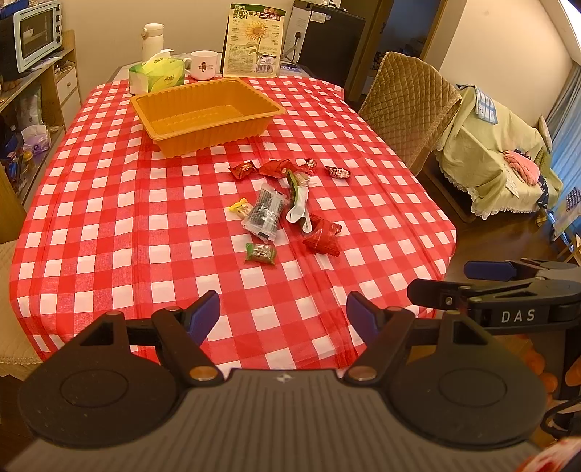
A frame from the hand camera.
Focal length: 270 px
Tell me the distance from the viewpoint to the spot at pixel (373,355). 0.066 m
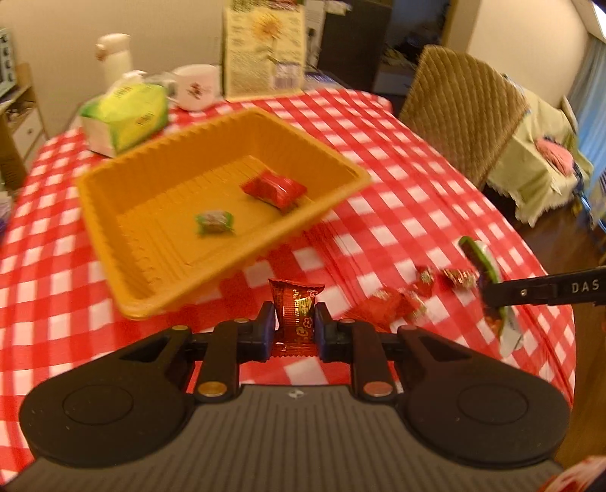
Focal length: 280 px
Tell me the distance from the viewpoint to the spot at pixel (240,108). 0.522 m
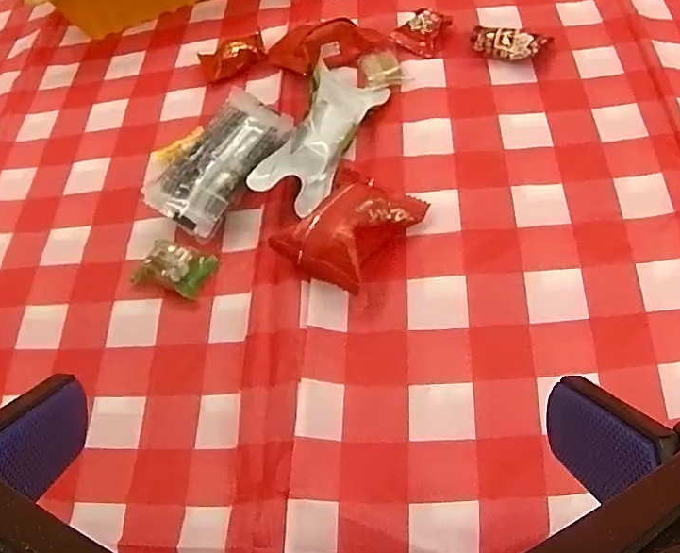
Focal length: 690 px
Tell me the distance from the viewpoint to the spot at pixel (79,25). 0.494 m
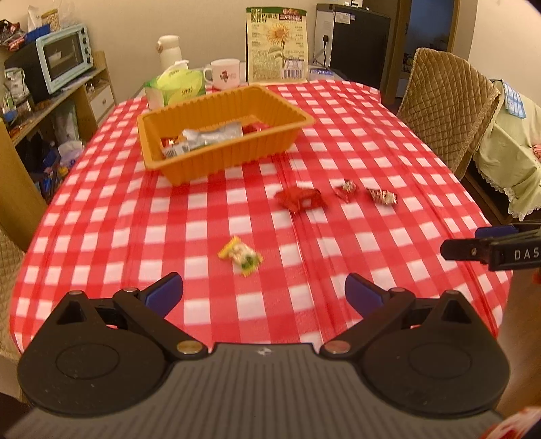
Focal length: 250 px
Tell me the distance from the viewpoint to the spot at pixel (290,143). 0.425 m
